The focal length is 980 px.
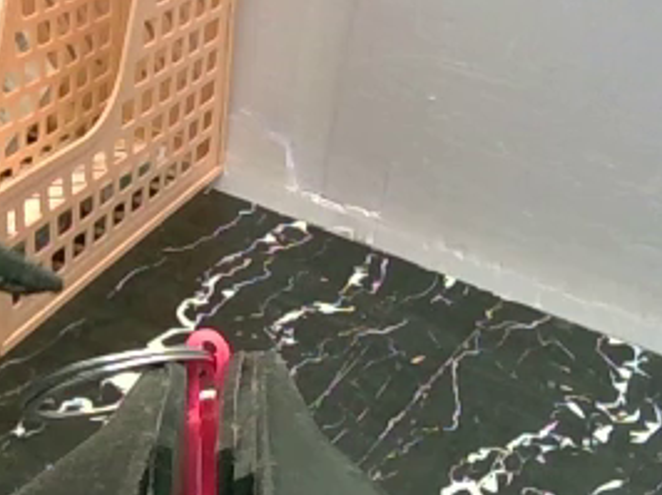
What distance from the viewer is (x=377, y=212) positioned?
2.119 feet

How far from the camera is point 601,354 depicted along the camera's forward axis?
0.55 m

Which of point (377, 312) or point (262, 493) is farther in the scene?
point (377, 312)

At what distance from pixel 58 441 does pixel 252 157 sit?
29.3 cm

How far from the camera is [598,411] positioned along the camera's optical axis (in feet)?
1.65

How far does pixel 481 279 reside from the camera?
1.983 ft

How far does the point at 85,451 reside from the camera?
0.10 m

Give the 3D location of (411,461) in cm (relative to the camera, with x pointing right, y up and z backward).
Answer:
(3.7, -9.9, -45.4)

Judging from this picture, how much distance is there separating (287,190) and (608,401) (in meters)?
0.26

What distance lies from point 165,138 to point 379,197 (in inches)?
5.69

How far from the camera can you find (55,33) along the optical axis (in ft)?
1.96

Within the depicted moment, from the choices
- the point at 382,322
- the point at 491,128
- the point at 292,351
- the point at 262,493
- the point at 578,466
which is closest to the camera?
the point at 262,493

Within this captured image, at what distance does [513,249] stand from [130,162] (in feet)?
0.78

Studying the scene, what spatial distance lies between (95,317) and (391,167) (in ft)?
0.71

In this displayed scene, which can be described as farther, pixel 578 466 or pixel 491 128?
pixel 491 128

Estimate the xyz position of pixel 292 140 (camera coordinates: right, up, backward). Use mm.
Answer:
(-27, 72, -661)

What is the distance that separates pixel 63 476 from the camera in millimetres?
93

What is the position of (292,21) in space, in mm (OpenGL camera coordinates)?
(-25, 145, -629)

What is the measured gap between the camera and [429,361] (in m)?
0.52

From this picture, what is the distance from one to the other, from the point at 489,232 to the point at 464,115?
0.243 ft

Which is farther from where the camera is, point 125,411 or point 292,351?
point 292,351

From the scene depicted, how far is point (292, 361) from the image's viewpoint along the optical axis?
1.662 ft

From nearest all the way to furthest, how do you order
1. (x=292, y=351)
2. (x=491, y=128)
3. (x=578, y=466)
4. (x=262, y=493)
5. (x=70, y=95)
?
(x=262, y=493)
(x=578, y=466)
(x=292, y=351)
(x=491, y=128)
(x=70, y=95)
